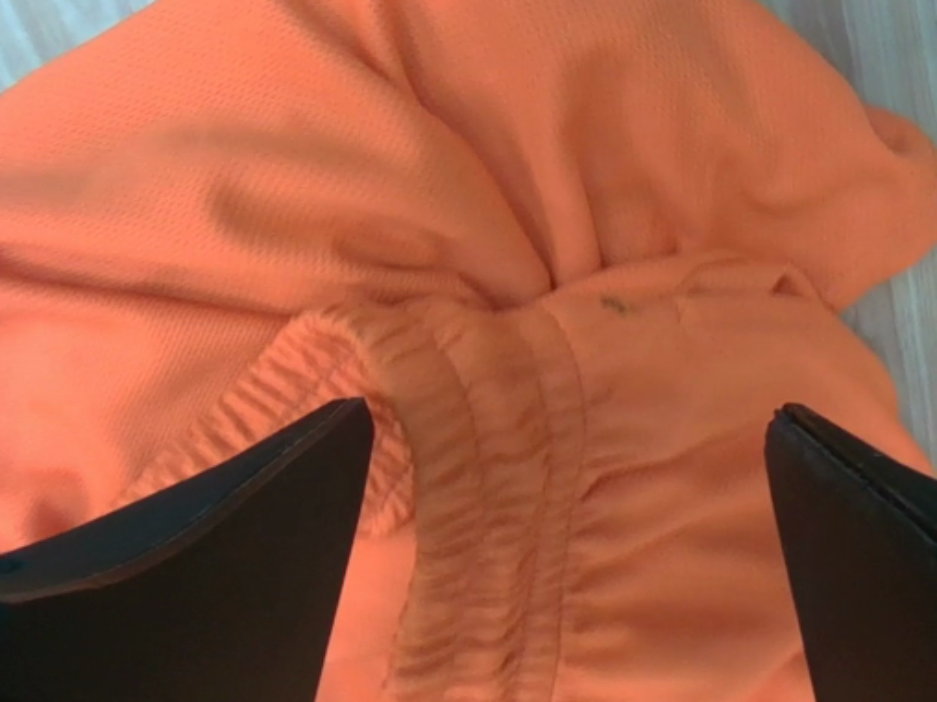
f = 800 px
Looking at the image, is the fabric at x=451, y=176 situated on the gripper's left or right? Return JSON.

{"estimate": "left"}

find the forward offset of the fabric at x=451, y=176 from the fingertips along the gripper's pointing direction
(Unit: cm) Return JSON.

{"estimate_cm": 5.8}

